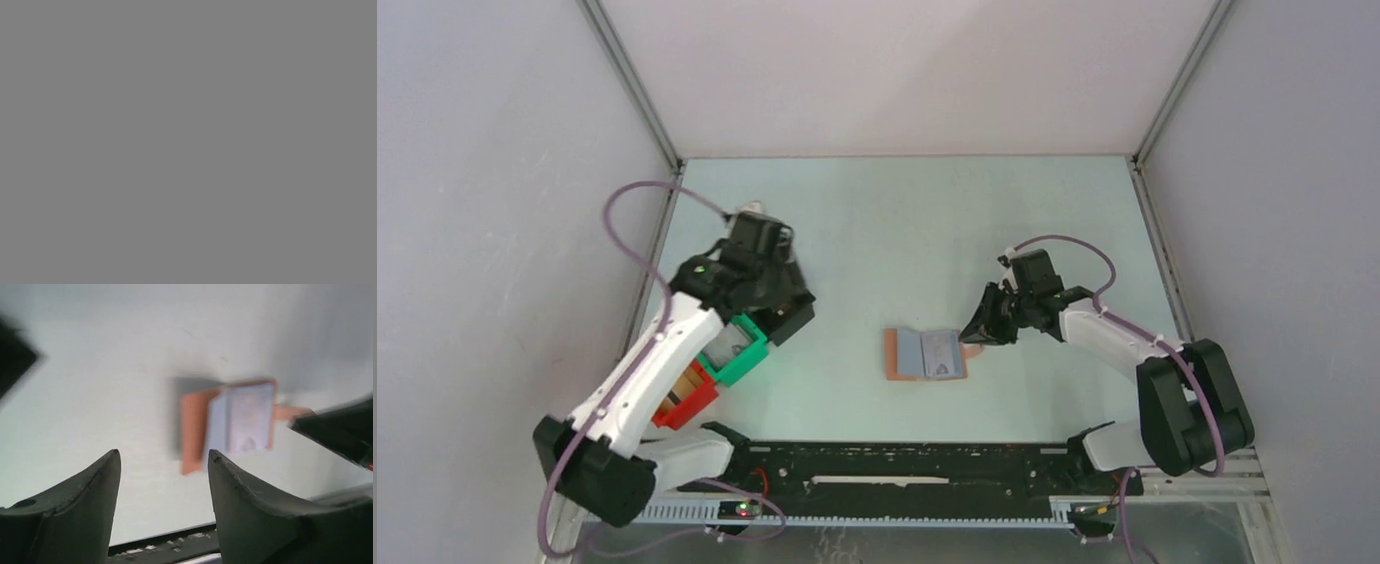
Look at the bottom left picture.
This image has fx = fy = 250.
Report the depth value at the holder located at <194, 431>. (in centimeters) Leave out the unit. 32.6
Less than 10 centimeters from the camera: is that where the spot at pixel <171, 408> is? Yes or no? No
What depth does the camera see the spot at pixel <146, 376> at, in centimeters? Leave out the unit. 28.5
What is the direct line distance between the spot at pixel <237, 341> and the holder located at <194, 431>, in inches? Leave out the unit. 4.9
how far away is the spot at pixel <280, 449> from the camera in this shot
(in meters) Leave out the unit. 0.410
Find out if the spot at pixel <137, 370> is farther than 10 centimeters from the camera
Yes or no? Yes
